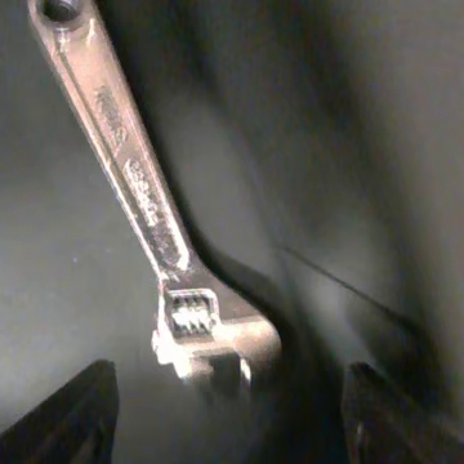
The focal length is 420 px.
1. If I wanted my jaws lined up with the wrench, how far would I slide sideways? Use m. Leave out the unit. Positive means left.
+0.006
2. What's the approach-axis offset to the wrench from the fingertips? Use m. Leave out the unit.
0.048
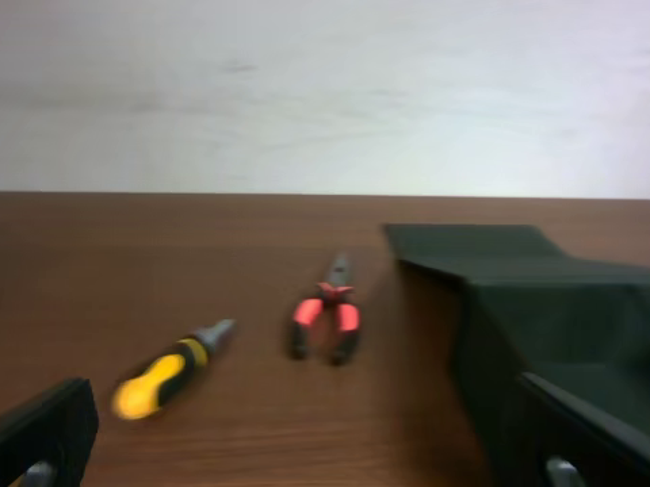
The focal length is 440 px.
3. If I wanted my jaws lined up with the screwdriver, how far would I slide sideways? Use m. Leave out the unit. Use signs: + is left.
+0.096
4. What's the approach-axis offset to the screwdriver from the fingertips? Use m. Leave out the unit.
0.134
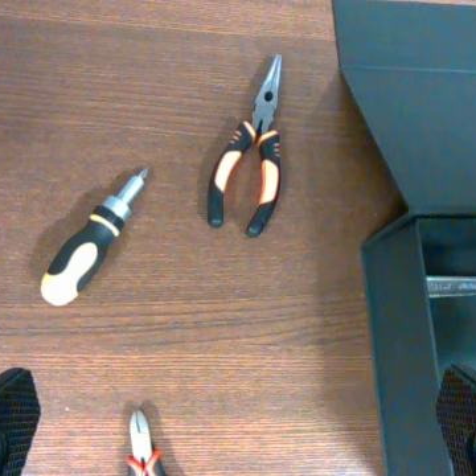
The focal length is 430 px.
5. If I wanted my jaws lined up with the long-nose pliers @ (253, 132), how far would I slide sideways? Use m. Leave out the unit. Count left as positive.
-0.011
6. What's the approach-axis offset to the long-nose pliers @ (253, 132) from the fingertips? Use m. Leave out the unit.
0.278
